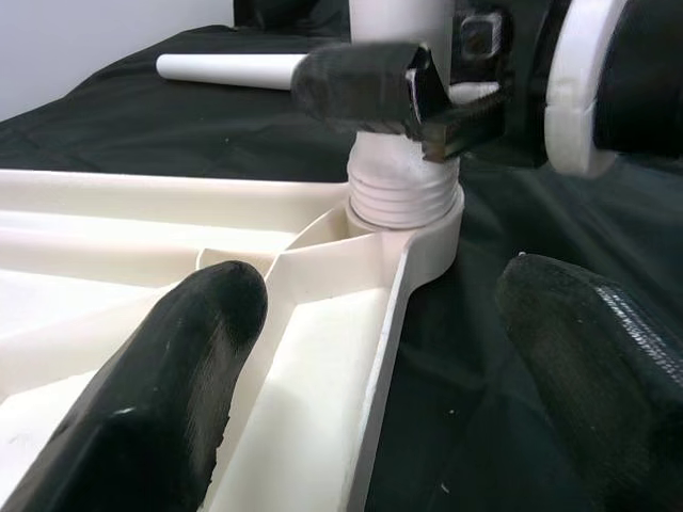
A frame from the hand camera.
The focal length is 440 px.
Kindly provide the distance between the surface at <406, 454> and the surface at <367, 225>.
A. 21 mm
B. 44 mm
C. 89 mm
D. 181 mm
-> C. 89 mm
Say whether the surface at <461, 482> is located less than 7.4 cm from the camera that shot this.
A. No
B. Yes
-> A. No
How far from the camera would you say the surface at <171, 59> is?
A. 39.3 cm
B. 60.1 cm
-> A. 39.3 cm
